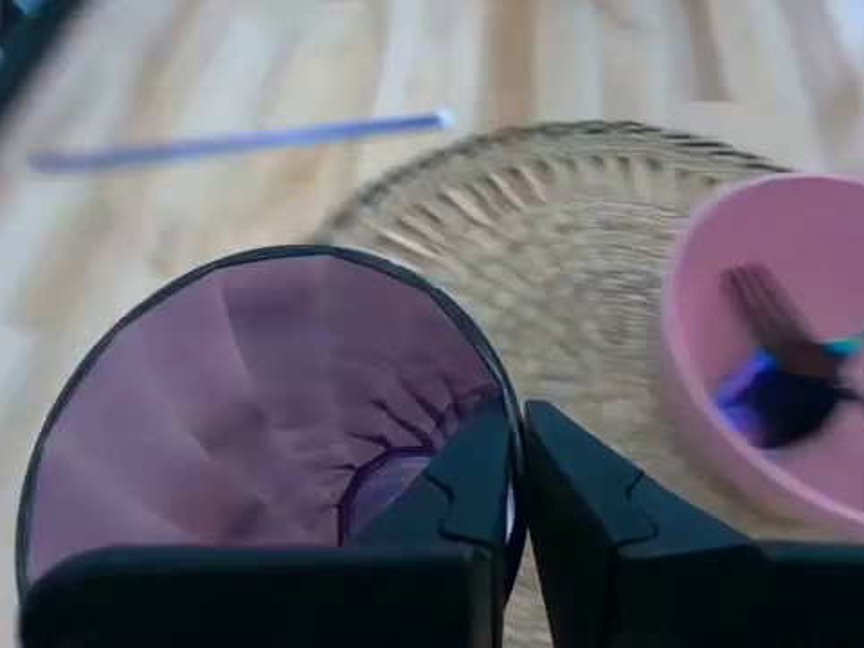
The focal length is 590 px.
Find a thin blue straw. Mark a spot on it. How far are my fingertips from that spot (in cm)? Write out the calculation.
Where the fingertips would meet: pixel (516, 431), depth ≈ 11.0 cm
Thin blue straw: pixel (301, 135), depth ≈ 38.9 cm
Forward = object depth − fingertip depth = 38.9 − 11.0 = 27.9 cm
Right of the fingertips ≈ -11.8 cm
Down from the fingertips ≈ -14.9 cm
Total distance = √(forward² + right² + down²) = √(27.9² + (-11.8)² + (-14.9)²) = 33.8 cm
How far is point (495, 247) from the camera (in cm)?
33.5
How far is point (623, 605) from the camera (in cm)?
5.6
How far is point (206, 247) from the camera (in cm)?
34.6
